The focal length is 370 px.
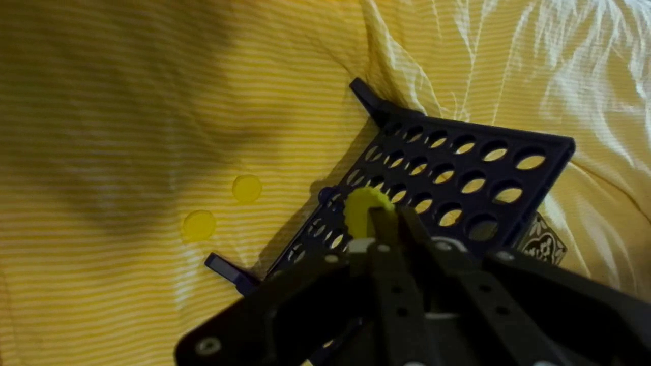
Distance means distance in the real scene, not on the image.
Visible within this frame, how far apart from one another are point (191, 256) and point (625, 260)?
1112 millimetres

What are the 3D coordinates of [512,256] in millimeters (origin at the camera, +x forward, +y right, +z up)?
(119, 59, -23)

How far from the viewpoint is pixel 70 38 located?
29.7 centimetres

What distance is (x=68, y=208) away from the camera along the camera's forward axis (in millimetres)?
323

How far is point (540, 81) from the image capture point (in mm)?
608

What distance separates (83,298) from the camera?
342mm

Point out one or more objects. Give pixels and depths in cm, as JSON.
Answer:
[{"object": "striped bedding", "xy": [126, 305], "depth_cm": 36.3}]

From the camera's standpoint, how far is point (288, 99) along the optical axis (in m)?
0.41

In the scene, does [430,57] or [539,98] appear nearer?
[430,57]

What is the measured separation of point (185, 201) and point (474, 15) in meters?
0.43

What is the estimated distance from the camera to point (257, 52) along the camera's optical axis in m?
0.37

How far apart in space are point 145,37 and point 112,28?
24 millimetres

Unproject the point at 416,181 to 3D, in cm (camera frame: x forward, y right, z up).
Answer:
(35.3, 8.4, 0.4)

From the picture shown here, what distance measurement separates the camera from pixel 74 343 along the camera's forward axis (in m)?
0.35

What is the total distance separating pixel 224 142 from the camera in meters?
0.38

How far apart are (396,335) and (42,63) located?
1.136 ft

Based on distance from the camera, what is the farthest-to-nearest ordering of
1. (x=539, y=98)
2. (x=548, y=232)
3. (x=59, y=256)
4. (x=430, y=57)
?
(x=539, y=98)
(x=548, y=232)
(x=430, y=57)
(x=59, y=256)
